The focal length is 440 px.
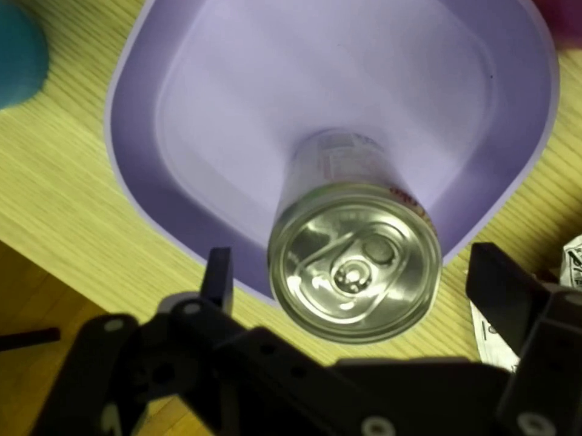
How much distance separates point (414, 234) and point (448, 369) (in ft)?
0.163

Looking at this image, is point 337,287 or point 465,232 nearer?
point 337,287

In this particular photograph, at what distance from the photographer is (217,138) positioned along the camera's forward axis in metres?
0.236

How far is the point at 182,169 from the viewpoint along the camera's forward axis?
0.793 feet

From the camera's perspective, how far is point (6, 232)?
26.3 cm

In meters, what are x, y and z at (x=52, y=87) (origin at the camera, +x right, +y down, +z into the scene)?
(-0.130, -0.071, 0.233)

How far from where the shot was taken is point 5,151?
0.246m

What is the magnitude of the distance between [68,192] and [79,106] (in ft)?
0.169

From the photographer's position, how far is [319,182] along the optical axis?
0.145m

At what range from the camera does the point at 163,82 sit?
22.6 centimetres

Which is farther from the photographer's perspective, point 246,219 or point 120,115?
point 246,219

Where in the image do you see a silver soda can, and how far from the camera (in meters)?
[354,273], 0.137 meters

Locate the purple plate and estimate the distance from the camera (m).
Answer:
(239,91), 0.227 m

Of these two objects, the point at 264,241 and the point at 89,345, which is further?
the point at 264,241

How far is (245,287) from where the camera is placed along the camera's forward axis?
232 millimetres

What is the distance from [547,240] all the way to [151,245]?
22.3cm

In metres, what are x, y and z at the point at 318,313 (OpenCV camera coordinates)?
(0.009, 0.030, 0.141)

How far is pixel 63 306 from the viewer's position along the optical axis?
44.91 inches

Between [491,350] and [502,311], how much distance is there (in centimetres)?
13.6
